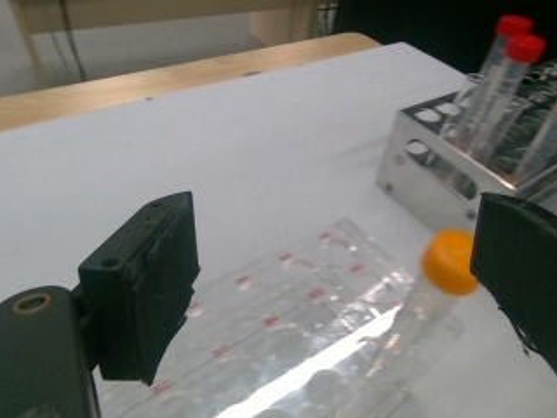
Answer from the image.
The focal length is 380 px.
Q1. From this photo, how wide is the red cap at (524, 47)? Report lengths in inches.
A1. approximately 0.8 in

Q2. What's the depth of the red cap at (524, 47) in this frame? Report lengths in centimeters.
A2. approximately 24.6 cm

